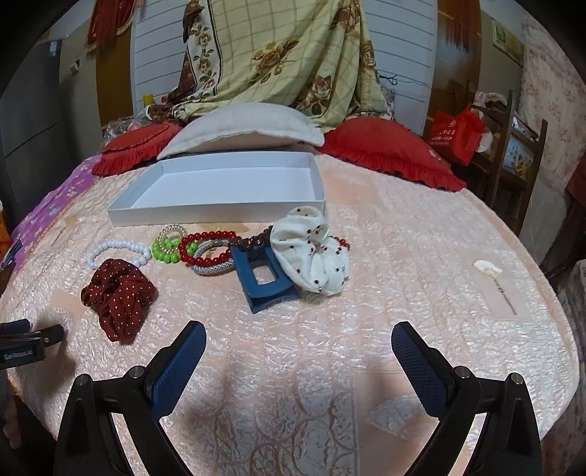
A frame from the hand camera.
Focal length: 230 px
How much is the distance from the white scrunchie near (304, 248) to the dark red scrunchie near (117, 291) in inches? Reply in plain English.
The distance of the white scrunchie near (304, 248) from the dark red scrunchie near (117, 291) is about 6.9 in.
Please estimate the real-world length of the white scrunchie near (304, 248), taking its longest visible dimension. (in inches) Reply in plain English.
End to end, the white scrunchie near (304, 248) spans about 3.2 in.
Of the white scrunchie near (304, 248) and the white tray near (247, 185), which has the smaller depth? Reply in plain English.
Weighing the white scrunchie near (304, 248) against the white tray near (247, 185) for camera distance, the nearer is the white scrunchie.
depth from camera for the dark red scrunchie near (117, 291)
(in inches) Reply in plain English.
In camera coordinates, the dark red scrunchie near (117, 291) has a depth of 6.2 in.
